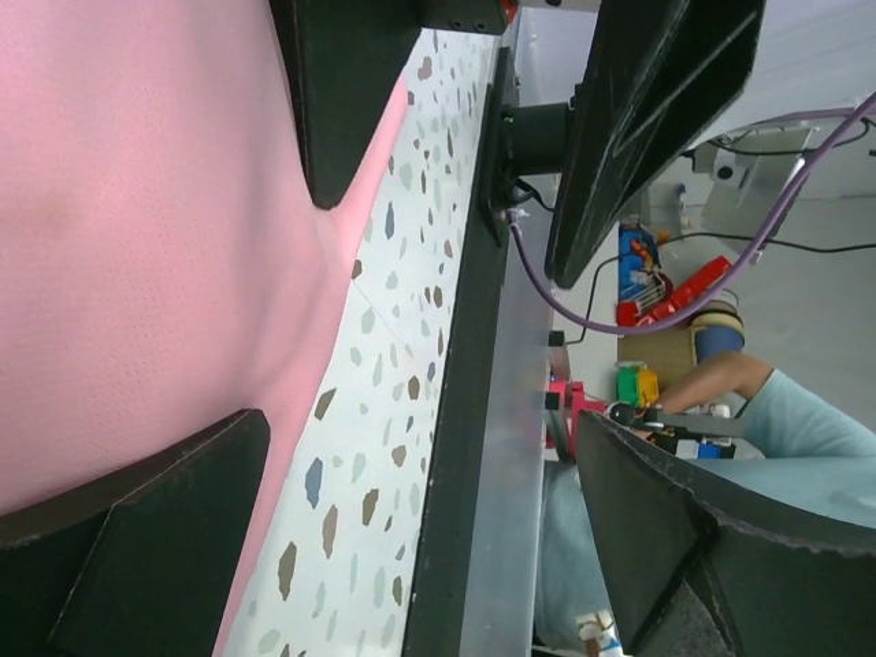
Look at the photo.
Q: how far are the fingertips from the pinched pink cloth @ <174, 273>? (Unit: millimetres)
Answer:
71 mm
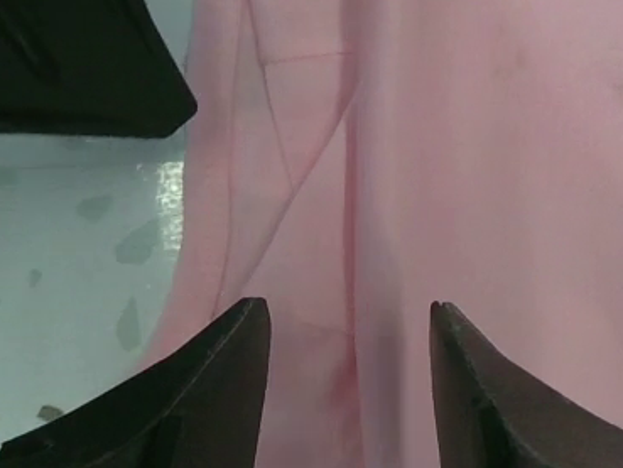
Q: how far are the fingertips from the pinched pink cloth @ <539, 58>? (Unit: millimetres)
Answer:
94 mm
